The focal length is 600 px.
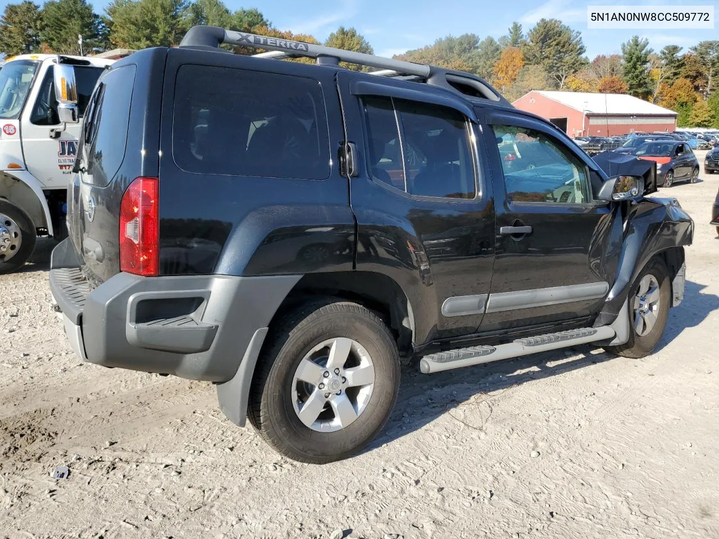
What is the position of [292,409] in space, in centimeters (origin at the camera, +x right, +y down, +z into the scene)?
(-34, 72, 308)

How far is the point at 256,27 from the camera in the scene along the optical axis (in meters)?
74.2

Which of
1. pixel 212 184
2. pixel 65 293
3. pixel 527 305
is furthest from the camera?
pixel 527 305

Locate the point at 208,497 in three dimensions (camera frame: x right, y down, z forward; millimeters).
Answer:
(-732, 1104, 2918)

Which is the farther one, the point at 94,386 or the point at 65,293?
the point at 94,386

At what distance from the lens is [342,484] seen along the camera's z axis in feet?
10.2

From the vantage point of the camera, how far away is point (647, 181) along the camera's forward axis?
4691 mm

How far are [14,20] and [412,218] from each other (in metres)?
70.4

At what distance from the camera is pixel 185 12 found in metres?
62.8

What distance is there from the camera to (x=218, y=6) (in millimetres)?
74938

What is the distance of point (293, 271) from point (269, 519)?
1157 mm

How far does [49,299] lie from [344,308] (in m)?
4.20

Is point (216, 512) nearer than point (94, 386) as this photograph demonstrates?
Yes

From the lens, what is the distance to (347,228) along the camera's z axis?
3.08 meters

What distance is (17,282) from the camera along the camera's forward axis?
22.2 ft

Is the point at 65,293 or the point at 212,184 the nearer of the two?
the point at 212,184

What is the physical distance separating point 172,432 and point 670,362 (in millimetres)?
3988

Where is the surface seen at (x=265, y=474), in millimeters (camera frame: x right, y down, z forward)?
(-487, 1069, 3143)

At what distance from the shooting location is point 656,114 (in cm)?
6506

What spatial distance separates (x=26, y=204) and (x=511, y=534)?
6.63 meters

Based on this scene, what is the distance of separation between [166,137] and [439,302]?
5.85 ft

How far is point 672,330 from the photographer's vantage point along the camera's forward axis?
5.93 metres

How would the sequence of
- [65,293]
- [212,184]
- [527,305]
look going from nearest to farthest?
[212,184] < [65,293] < [527,305]
